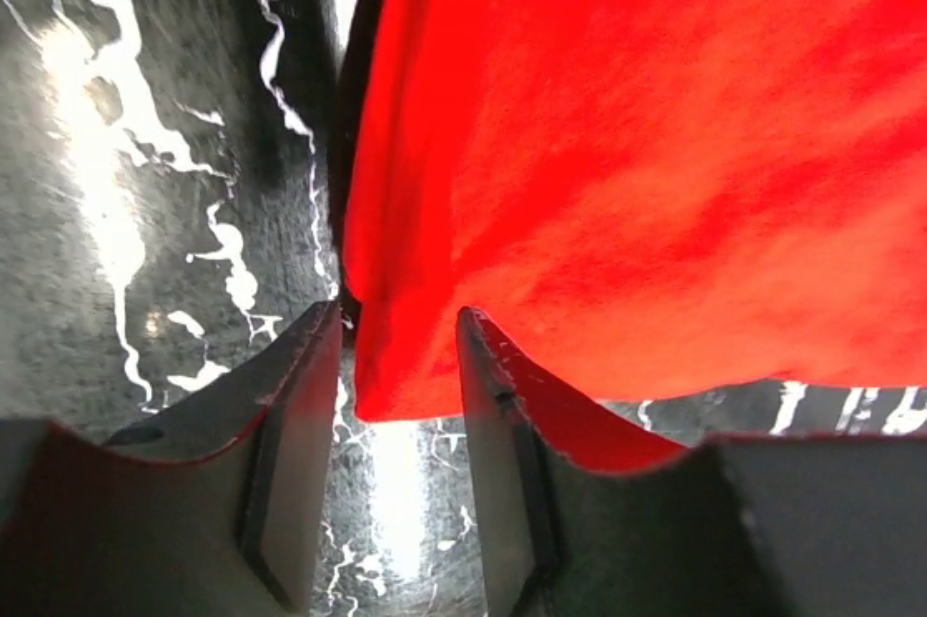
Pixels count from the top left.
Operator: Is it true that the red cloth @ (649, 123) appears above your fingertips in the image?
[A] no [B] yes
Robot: B
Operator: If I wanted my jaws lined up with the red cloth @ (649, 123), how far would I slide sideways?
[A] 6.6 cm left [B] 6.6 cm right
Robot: B
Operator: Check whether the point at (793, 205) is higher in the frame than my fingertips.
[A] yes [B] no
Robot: A
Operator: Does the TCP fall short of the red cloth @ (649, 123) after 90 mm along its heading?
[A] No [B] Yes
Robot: A
